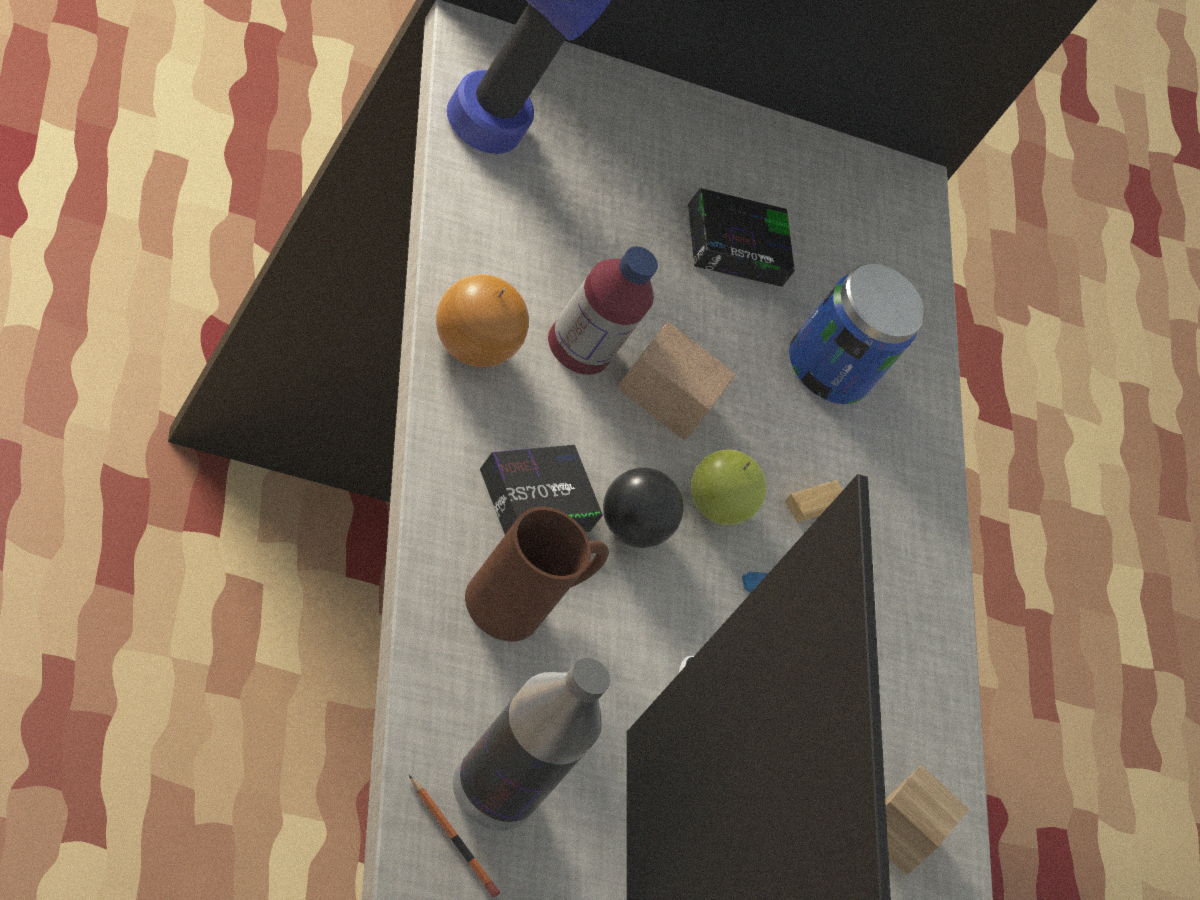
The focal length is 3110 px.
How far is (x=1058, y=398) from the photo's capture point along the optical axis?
13.287 feet

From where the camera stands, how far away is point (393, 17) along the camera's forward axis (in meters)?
3.916

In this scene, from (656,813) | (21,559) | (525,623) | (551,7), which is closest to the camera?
(656,813)

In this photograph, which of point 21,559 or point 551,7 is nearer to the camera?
point 551,7

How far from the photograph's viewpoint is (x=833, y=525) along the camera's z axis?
2107 mm

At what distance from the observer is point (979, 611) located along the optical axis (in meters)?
3.783

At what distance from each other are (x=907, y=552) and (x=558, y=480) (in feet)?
1.145

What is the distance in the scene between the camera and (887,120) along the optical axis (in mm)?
2970

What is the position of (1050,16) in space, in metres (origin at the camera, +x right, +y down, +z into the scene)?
(0.413, -0.398, 2.853)

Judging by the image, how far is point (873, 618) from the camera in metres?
2.026

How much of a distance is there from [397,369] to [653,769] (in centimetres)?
108.1

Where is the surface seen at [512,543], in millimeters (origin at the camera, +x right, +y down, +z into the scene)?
(-68, 73, 2414)

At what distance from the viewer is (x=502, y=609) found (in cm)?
245.0

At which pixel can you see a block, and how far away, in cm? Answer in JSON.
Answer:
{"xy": [813, 500], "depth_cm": 268.5}

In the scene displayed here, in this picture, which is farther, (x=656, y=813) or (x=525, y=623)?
(x=525, y=623)

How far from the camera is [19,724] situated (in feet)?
10.295

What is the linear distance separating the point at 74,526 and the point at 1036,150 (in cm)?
161.6

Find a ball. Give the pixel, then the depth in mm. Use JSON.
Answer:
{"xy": [643, 507], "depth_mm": 2540}

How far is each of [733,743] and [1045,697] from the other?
164.5 centimetres
